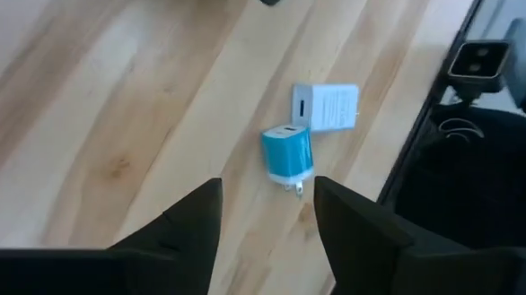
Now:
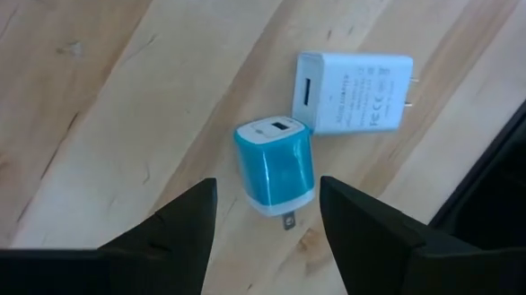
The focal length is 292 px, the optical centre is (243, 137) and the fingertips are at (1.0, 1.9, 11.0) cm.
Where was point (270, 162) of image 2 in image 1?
[289, 148]
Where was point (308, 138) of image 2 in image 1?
[308, 134]
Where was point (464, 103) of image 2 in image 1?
[388, 112]
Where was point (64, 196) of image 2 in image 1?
[159, 184]
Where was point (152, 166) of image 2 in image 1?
[212, 161]
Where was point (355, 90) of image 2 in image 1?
[330, 105]
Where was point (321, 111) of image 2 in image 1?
[313, 118]
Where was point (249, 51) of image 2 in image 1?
[267, 86]
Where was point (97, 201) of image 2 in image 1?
[179, 187]
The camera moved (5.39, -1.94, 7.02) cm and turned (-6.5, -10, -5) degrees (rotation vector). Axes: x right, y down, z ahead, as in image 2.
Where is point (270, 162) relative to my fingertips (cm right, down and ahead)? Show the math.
Match in image 1: (289, 148)
Lens distortion: small
Without the rotation = (289, 148) rotated by (6.5, 10, 5) degrees = (344, 121)
Shift in x = 344 - 270 = 74 px
Pixels from centre = 344 - 243 = 101 px
Depth = (focal length * move right - pixels from centre * move ahead) / shift = (292 * 5.39 - 101 * 7.02) / 74 = (1573.88 - 709.02) / 74 = 864.86 / 74 = 11.7 cm
Right of the camera = (x - centre x) * depth / focal length = (270 - 243) * 11.7 / 292 = 1.1 cm
Down from the camera = (y - centre y) * depth / focal length = (162 - 137) * 11.7 / 292 = 1.0 cm
From the fingertips = (right, down, depth) - fingertips = (1.1, 1.0, 11.7) - (1.0, 1.9, 11.0) = (0.1, -0.9, 0.7) cm
Is that point where the fingertips would close? maybe
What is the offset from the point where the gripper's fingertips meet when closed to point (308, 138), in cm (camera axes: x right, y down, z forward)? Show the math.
Match in image 1: (308, 134)
Lens distortion: small
Without the rotation = (308, 134) rotated by (6.5, 10, 5) degrees = (366, 108)
Shift in x = 366 - 308 = 58 px
Pixels from centre = 366 - 243 = 123 px
Depth = (focal length * move right - pixels from centre * move ahead) / shift = (292 * 5.39 - 123 * 7.02) / 58 = (1573.88 - 863.46) / 58 = 710.42 / 58 = 12.2 cm
Right of the camera = (x - centre x) * depth / focal length = (308 - 243) * 12.2 / 292 = 2.7 cm
Down from the camera = (y - centre y) * depth / focal length = (138 - 137) * 12.2 / 292 = 0.0 cm
From the fingertips = (right, down, depth) - fingertips = (2.7, 0.0, 12.2) - (1.0, 1.9, 11.0) = (1.7, -1.9, 1.2) cm
Is that point where the fingertips would close? no
